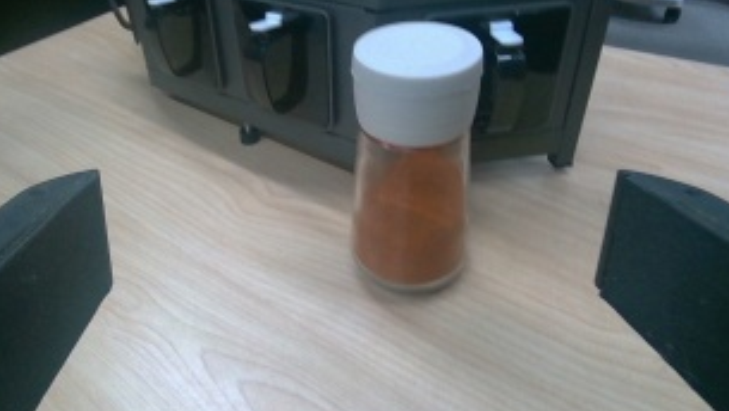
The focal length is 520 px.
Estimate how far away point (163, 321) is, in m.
0.296
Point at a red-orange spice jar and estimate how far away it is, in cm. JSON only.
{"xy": [419, 58], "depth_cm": 22.9}
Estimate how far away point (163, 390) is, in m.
0.260
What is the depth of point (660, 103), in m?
0.430
